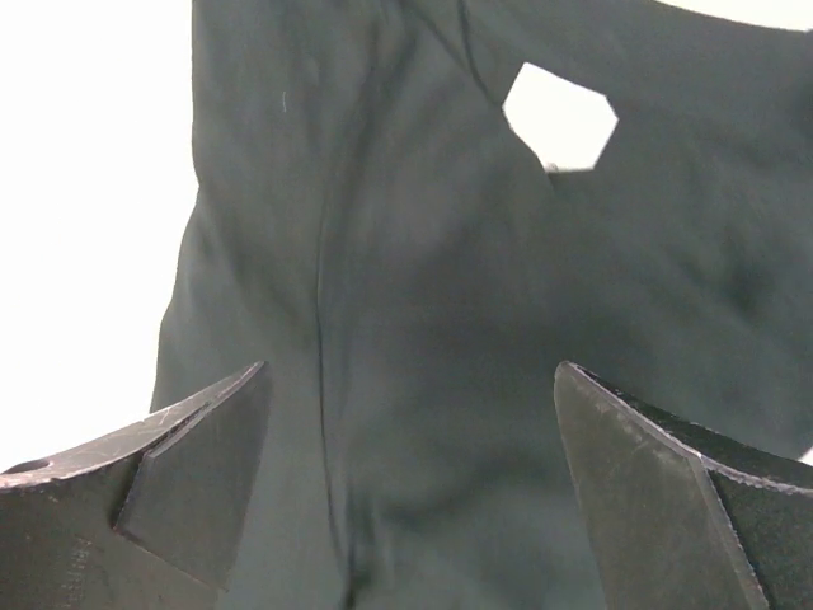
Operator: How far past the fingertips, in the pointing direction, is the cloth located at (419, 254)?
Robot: about 5.9 cm
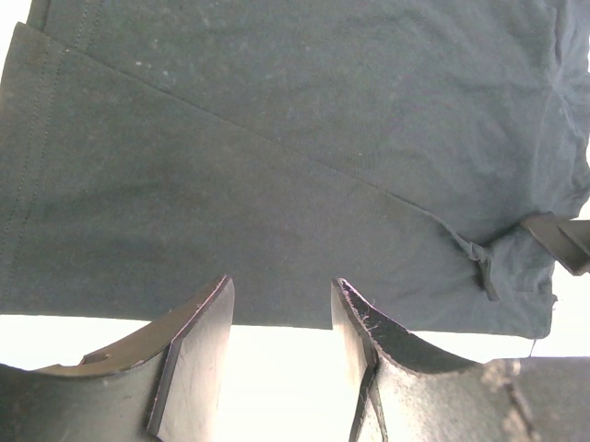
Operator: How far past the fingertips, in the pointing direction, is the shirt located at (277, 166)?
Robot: about 11.4 cm
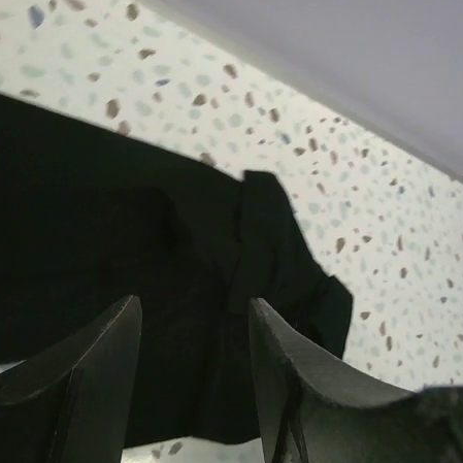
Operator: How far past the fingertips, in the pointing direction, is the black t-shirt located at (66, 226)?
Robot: about 15.8 cm
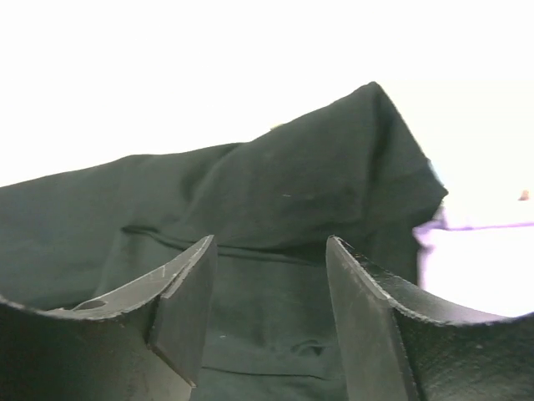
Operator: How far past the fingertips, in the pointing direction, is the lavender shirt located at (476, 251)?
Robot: about 1.0 cm
